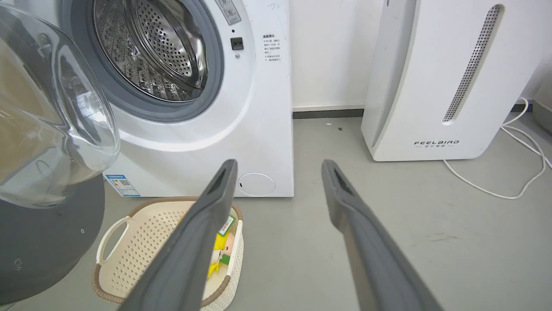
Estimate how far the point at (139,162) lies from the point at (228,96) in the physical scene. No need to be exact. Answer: Close to 36 centimeters.
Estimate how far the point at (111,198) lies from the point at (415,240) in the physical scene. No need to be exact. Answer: Close to 103 centimeters.
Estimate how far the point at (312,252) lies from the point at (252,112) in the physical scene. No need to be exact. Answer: Close to 40 centimeters.
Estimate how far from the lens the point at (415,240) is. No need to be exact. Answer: 57 centimeters from the camera.
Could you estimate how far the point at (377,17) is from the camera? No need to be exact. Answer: 77 centimeters from the camera.
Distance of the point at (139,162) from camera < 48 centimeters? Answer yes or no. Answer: no
